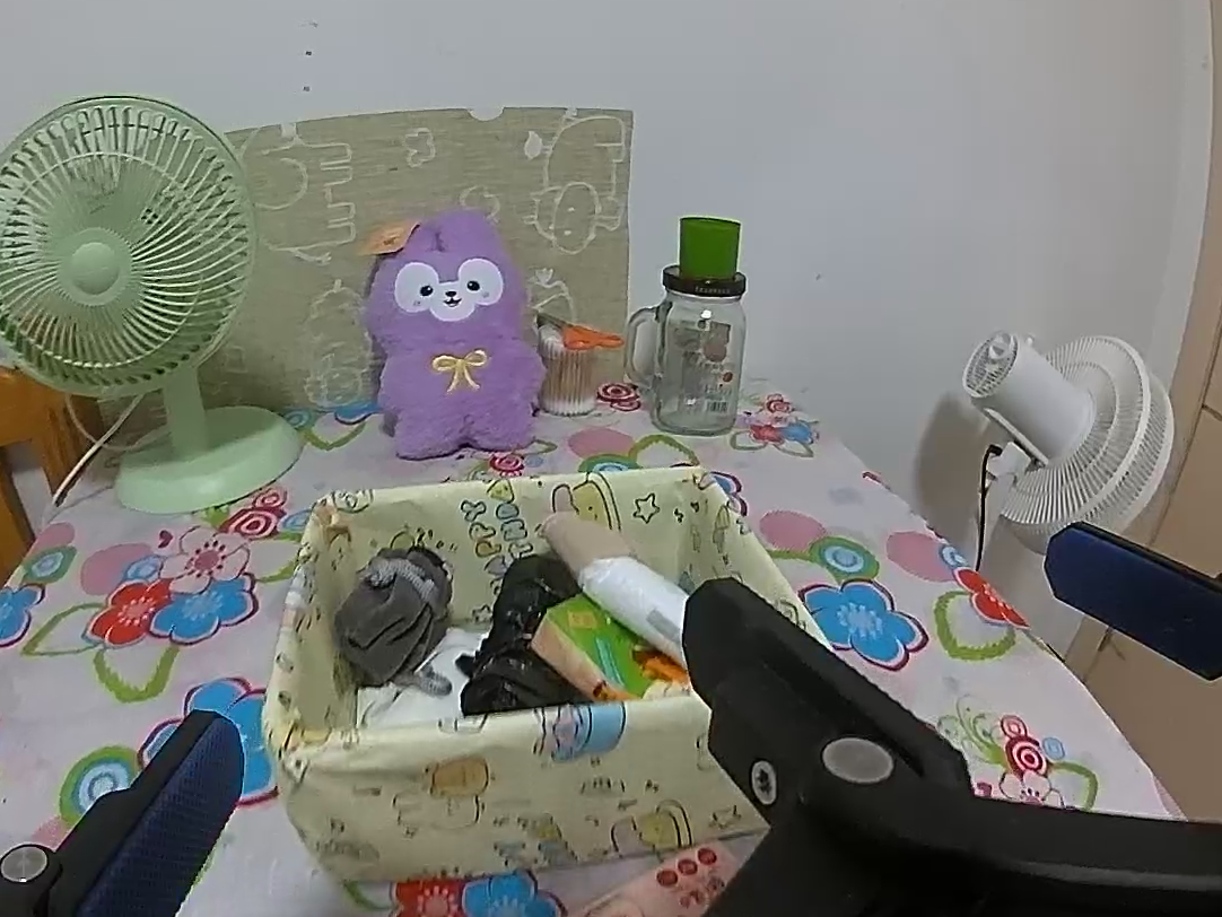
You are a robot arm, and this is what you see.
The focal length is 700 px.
Q: Which side of the frame, left or right, would you cut away to lose the white fan seen at [1074, 431] while keeping the white roll?
A: Right
Q: After rotating the photo 90 degrees clockwise, is the green desk fan seen at [114, 273] lower or higher than the white roll?
A: Higher
Q: If the image were wrongly displayed as its mirror image, which way would one look from the green-orange packet seen at [600, 646] to find the green desk fan seen at [114, 273], left or right?
A: Right
Q: If this photo were rotated 180 degrees, which would then sit nearer the bottom edge, the green-orange packet seen at [600, 646] or the green desk fan seen at [114, 273]?
A: The green desk fan
